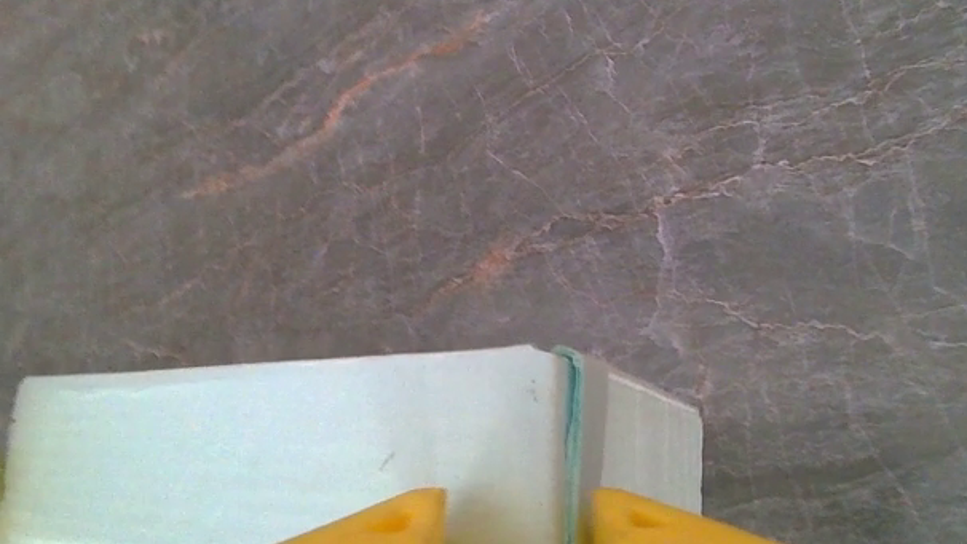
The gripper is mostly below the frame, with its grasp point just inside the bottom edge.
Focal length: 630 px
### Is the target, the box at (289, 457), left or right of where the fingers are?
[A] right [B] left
[B]

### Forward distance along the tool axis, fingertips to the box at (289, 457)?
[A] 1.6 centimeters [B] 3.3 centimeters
[A]

